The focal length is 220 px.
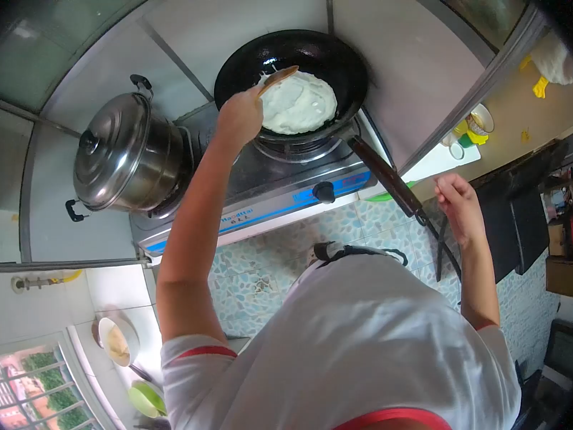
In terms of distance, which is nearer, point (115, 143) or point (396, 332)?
point (396, 332)

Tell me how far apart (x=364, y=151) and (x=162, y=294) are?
1.214 ft

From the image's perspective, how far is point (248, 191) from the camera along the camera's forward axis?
523 millimetres

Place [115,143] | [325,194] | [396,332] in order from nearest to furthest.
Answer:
[396,332]
[115,143]
[325,194]

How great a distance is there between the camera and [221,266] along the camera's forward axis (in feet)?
4.46

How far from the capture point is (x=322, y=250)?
454mm

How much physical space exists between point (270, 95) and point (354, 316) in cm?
48.9

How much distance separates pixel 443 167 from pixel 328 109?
39.6 centimetres

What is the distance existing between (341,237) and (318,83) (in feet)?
3.23

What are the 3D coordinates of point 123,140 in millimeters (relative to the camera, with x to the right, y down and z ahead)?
(-296, -143, 310)

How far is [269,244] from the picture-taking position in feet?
4.44

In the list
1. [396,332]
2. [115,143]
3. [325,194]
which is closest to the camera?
[396,332]

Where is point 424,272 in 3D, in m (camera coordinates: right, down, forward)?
(0.872, 0.350, 1.165)

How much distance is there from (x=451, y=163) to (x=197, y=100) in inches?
32.53

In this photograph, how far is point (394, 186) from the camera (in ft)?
1.04

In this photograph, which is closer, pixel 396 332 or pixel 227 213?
pixel 396 332

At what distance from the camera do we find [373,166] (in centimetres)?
33.3

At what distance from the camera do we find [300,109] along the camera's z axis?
1.523 feet

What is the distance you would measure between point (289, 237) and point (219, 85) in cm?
103.2

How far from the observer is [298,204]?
1.745 ft

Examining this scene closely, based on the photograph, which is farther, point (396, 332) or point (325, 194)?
point (325, 194)

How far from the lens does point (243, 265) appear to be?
1370mm

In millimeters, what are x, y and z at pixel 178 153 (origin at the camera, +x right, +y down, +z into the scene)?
(-260, -152, 479)
